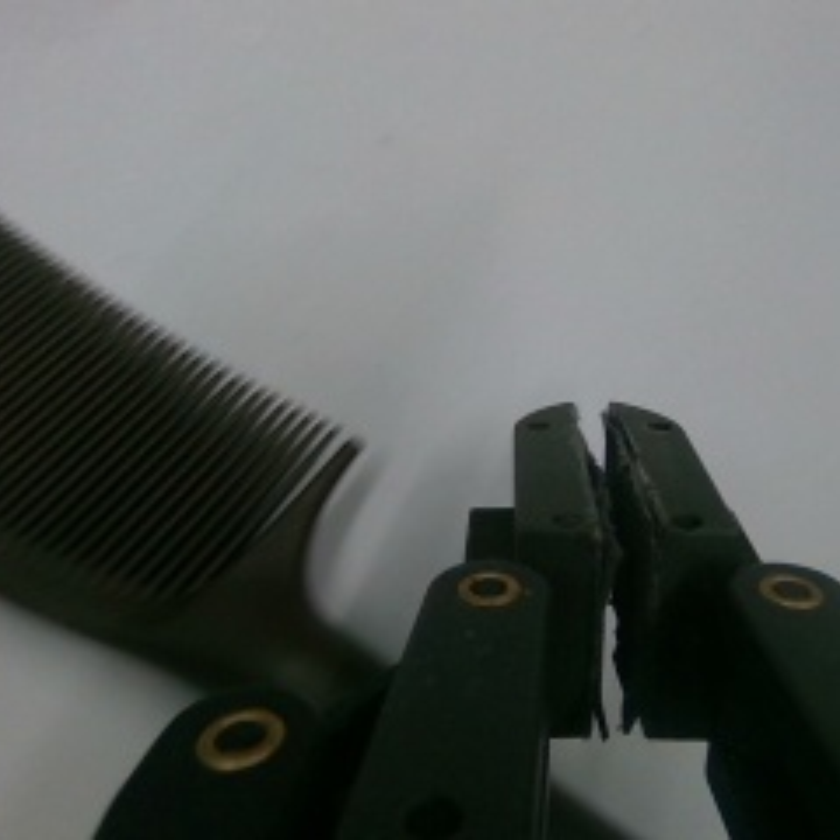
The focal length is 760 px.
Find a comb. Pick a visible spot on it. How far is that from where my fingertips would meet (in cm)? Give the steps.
Where the fingertips would meet: pixel (589, 469), depth ≈ 11.4 cm
Comb: pixel (89, 467), depth ≈ 12.8 cm
Forward = object depth − fingertip depth = 12.8 − 11.4 = 1.4 cm
Right of the fingertips ≈ -8.3 cm
Down from the fingertips ≈ 0.1 cm
Distance = √(forward² + right² + down²) = √(1.4² + (-8.3)² + 0.1²) = 8.4 cm
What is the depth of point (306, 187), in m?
0.16
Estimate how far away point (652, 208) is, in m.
0.17
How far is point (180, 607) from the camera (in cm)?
11.9
